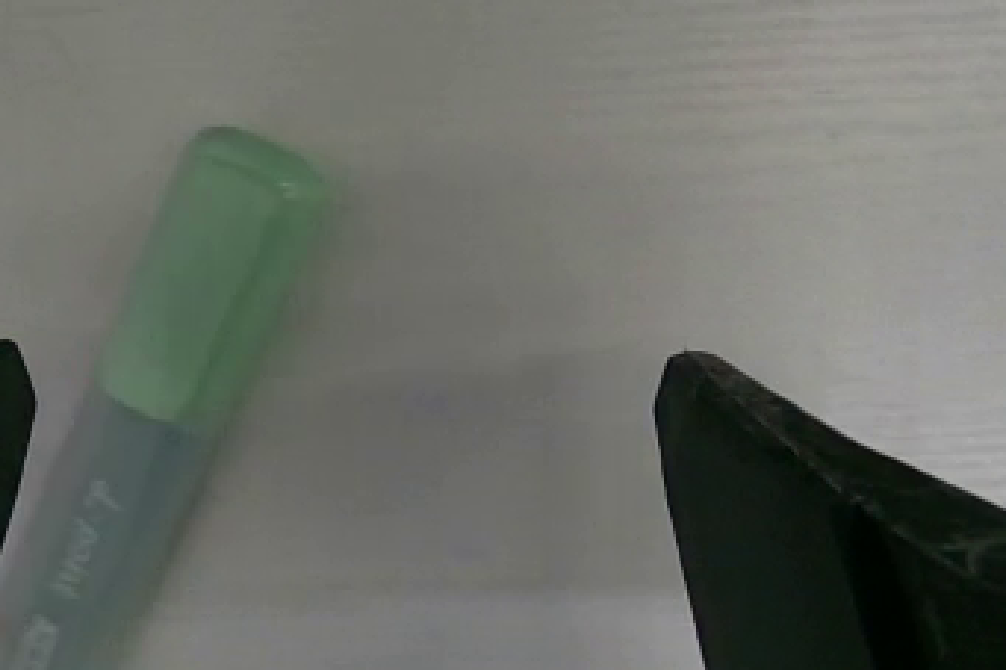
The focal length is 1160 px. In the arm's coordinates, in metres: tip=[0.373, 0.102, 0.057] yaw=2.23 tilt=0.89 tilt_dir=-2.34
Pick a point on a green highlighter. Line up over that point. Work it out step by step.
Green highlighter: at (169, 417)
Spot straight below the gripper: (390, 349)
Gap right in the picture ≈ -0.034 m
Gap up in the picture ≈ -0.010 m
Picture right, in the arm's axes = (cos(yaw), sin(yaw)) = (cos(2.23), sin(2.23)) = (-0.612, 0.790)
Picture up, in the arm's axes = (-sin(yaw), cos(yaw)) = (-0.790, -0.612)
Move = gap right * picture right + gap up * picture up = -0.034 * (-0.612, 0.790) + (-0.010) * (-0.790, -0.612) = (0.029, -0.021) m
New position = tip + move = (0.373, 0.102) + (0.029, -0.021) = (0.402, 0.081) m
Distance to move = sqrt(0.029^2 + (-0.021)^2) = 0.036 m
Lined up already (within 0.02 m)? 0.036 >= 0.02, so no
